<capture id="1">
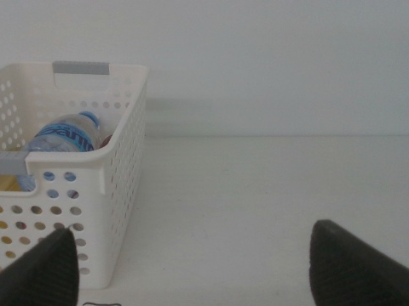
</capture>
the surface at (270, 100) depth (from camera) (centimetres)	62.9
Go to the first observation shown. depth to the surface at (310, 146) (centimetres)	61.3
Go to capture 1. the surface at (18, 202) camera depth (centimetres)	27.2
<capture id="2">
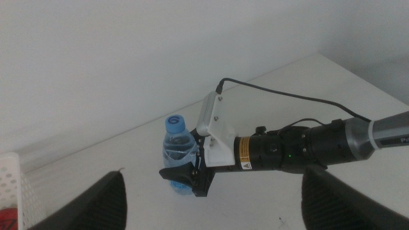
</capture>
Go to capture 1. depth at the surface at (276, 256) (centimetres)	38.5
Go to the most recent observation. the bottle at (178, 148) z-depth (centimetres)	47.0
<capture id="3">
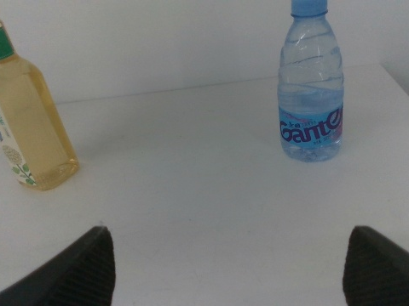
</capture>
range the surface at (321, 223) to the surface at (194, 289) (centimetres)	12.4
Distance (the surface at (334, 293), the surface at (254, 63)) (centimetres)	41.3
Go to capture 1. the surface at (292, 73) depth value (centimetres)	61.2
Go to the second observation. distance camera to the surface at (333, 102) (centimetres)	71.9
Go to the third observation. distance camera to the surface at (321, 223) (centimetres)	33.1
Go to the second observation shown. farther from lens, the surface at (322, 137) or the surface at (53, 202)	surface at (53, 202)
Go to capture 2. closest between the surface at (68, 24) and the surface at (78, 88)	surface at (68, 24)
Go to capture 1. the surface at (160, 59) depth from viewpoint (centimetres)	58.5
